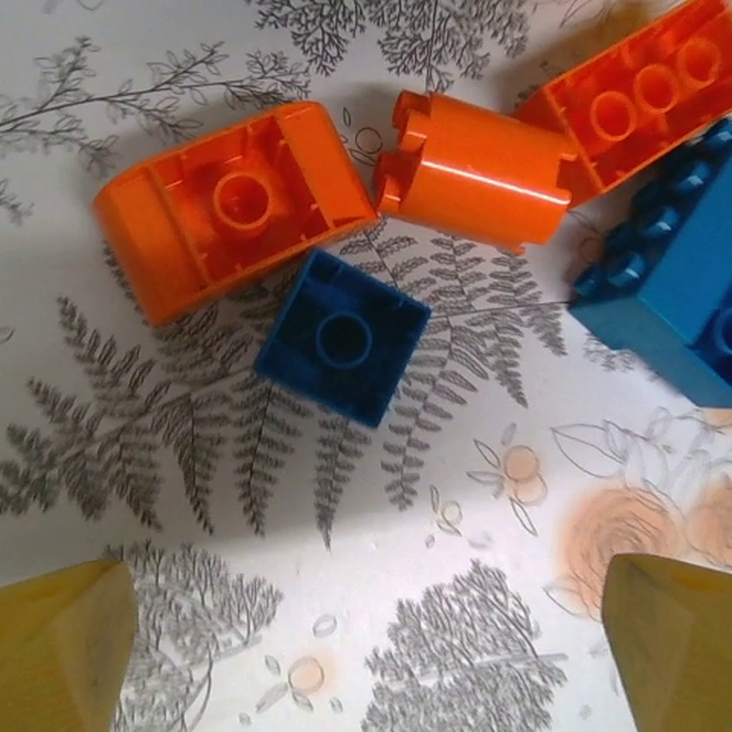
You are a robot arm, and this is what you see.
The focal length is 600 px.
Query: On which side of the red-orange three-stud brick at (644,84) do the gripper's jaws appear in the photo, left or right?
Result: left
Query: With the red-orange three-stud brick at (644,84) as the fixed target, is the big blue brick at (697,229) moved down or up in the image?
Result: up
Query: Horizontally speaking, does the red-orange curved brick at (232,206) need to move left or right to be in the middle of the image?
Result: right
Query: Seen from the wrist camera, is moving the big blue brick at (697,229) toward the dark blue square brick at (340,337) a move to the right or to the left?
Result: left
Query: Which side should the gripper move toward to decrease its distance from the red-orange round-backed brick at (484,168)?
Result: right
Query: Would a 20 cm advance of the gripper push its fingertips past the spot where they're even with the red-orange round-backed brick at (484,168)? (Y/N)
Result: Y
